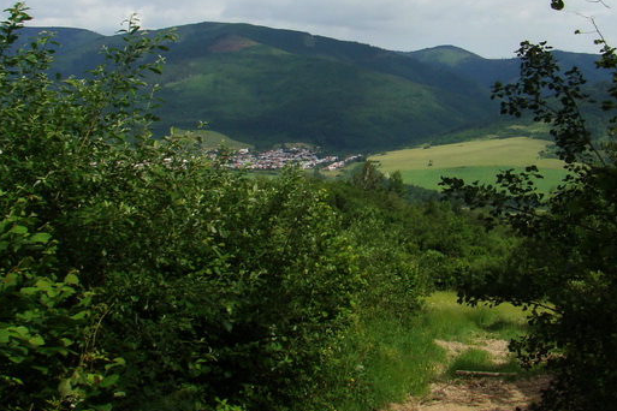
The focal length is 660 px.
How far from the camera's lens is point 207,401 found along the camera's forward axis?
911cm

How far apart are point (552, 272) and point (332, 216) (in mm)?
5593

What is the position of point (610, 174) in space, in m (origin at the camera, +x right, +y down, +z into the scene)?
(1.51, -0.15, 3.20)

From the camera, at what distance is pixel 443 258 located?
3934cm

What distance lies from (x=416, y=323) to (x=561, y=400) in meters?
13.8

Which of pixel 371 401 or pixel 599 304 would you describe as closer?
pixel 599 304

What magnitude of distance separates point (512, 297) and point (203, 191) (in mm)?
3460

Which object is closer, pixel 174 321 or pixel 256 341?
pixel 174 321

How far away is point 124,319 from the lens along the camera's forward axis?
6711 millimetres

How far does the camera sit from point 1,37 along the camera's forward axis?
7.15 meters

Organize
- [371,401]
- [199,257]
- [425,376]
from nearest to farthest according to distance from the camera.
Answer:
[199,257] → [371,401] → [425,376]

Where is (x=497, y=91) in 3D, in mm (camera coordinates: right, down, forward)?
(1803, -1083, 6142)

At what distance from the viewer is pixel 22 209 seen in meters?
5.08

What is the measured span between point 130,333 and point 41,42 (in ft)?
10.6

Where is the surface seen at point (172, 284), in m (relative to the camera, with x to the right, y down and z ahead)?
(-1.39, 0.80, 7.08)

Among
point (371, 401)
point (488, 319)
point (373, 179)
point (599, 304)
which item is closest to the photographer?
point (599, 304)

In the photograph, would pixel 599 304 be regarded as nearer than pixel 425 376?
Yes

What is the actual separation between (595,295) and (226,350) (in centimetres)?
450

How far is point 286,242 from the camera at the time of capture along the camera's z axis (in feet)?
30.5

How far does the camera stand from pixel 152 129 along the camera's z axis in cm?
720

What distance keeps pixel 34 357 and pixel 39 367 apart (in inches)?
3.5

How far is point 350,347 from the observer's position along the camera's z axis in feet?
37.2

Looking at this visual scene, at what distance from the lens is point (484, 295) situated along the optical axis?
690cm
